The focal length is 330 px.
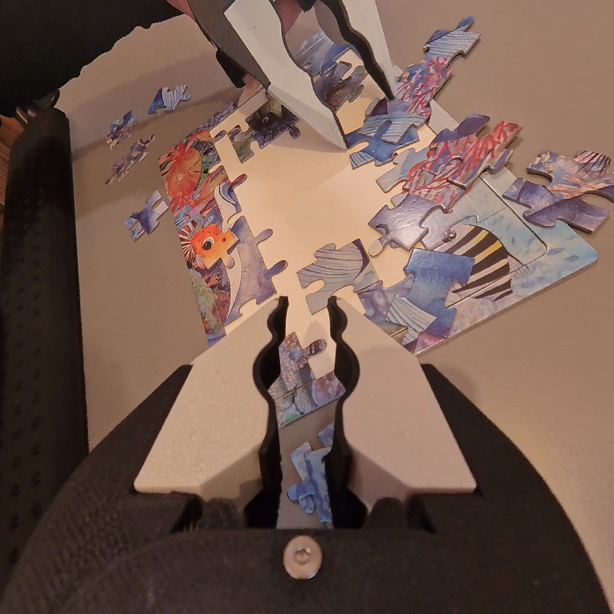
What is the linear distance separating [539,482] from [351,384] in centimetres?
4.8

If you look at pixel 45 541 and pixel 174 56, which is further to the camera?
pixel 174 56

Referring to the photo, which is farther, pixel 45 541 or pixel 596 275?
pixel 596 275

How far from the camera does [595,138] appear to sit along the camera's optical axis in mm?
181

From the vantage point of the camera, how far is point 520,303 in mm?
164

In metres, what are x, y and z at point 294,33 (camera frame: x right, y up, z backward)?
(-0.012, 0.255, -0.332)

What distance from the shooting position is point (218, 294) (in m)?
0.249

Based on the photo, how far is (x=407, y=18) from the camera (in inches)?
10.83

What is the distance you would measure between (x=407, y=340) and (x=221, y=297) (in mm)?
140

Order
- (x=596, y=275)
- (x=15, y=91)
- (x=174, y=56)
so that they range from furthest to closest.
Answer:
(x=174, y=56)
(x=15, y=91)
(x=596, y=275)

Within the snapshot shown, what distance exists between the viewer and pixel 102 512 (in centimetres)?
5.5

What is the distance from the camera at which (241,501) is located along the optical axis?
6.9 centimetres

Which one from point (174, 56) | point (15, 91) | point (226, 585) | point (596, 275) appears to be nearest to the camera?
point (226, 585)

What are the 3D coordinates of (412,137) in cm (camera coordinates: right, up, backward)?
(7.1, 11.2, -23.0)

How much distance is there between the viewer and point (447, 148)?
21.6 cm

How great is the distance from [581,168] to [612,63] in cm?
6.9

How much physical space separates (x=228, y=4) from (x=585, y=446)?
290mm

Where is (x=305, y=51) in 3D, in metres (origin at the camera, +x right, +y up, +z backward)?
(-0.001, 0.226, -0.314)

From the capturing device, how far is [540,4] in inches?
8.98

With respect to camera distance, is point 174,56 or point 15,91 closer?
point 15,91

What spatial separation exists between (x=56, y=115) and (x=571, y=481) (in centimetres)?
65.5

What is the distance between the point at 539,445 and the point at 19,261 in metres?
0.472

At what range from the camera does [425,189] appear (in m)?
0.211
